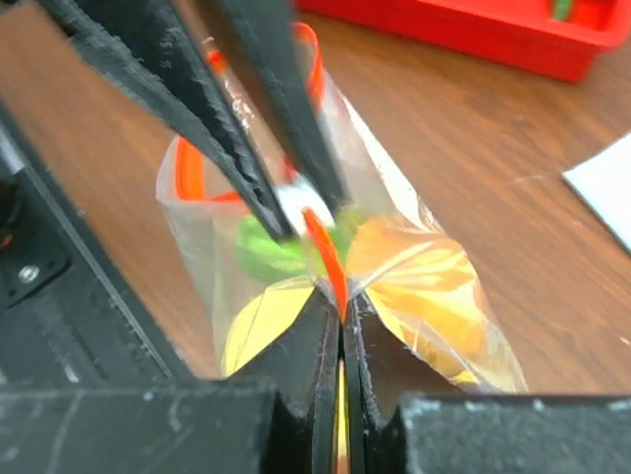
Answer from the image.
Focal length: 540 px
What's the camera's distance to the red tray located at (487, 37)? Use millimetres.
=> 501 millimetres.
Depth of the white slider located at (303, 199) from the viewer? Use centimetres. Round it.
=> 13 centimetres.
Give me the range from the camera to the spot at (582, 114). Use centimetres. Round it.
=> 50 centimetres.
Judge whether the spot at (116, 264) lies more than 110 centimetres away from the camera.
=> No.
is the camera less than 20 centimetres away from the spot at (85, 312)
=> No.
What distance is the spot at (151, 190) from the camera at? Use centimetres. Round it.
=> 54 centimetres.
